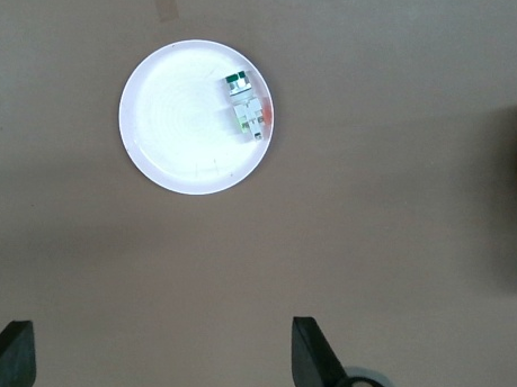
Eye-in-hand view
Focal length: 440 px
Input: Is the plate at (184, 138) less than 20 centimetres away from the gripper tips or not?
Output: No
